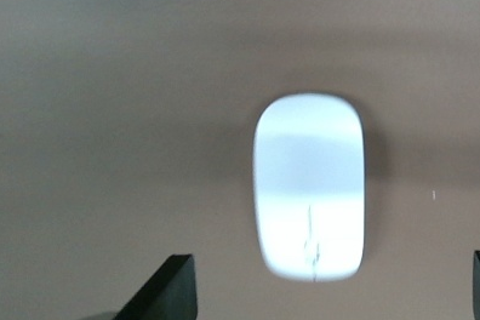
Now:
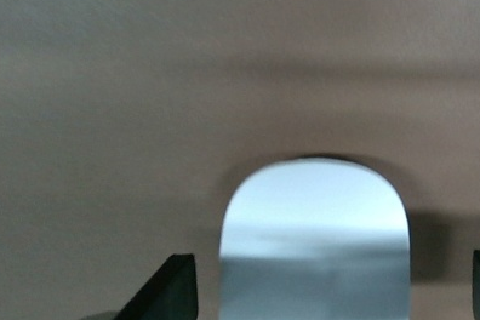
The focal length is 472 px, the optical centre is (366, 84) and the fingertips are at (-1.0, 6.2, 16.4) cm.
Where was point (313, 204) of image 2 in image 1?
[307, 119]
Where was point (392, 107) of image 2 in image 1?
[353, 62]
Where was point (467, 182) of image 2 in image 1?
[400, 109]
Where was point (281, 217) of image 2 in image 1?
[289, 127]
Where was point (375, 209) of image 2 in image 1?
[344, 126]
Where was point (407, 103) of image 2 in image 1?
[362, 59]
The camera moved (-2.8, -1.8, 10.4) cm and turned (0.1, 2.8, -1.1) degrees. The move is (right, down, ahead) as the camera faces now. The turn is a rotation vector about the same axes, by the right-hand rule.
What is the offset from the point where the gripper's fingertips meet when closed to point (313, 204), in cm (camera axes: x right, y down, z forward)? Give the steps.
Match in image 1: (307, 119)
Lens distortion: small
Without the rotation = (307, 119) rotated by (-0.1, -2.8, 1.1) degrees = (283, 119)
Shift in y = 119 - 204 = -85 px
Pixels from centre = 119 - 84 = 35 px
Depth = (focal length × move down - pixels from centre × move ahead) / shift = (472 × (-1.8) - 35 × 10.4) / (-85) = (-849.6 - 364) / (-85) = -1213.6 / (-85) = 14.3 cm
Right of the camera = (x - centre x) × depth / focal length = (313 - 366) × 14.3 / 472 = -1.6 cm
Down from the camera = (y - centre y) × depth / focal length = (204 - 84) × 14.3 / 472 = 3.6 cm
Offset = (right, down, depth) - fingertips = (-1.6, 3.6, 14.3) - (-1.0, 6.2, 16.4) = (-0.6, -2.6, -2.1) cm
Would closing now pinch that exact spot? no
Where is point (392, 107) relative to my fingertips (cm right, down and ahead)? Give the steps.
Match in image 1: (353, 62)
Lens distortion: small
Without the rotation = (353, 62) rotated by (-0.1, -2.8, 1.1) degrees = (330, 62)
Shift in x = 330 - 392 = -62 px
Pixels from centre = 330 - 366 = -36 px
Depth = (focal length × move right - pixels from centre × move ahead) / shift = (472 × (-2.8) - (-36) × 10.4) / (-62) = (-1321.6 - (-374.4)) / (-62) = -947.2 / (-62) = 15.3 cm
Right of the camera = (x - centre x) × depth / focal length = (392 - 366) × 15.3 / 472 = 0.8 cm
Down from the camera = (y - centre y) × depth / focal length = (107 - 84) × 15.3 / 472 = 0.7 cm
Offset = (right, down, depth) - fingertips = (0.8, 0.7, 15.3) - (-1.0, 6.2, 16.4) = (1.8, -5.5, -1.1) cm
Would closing now pinch that exact spot? no
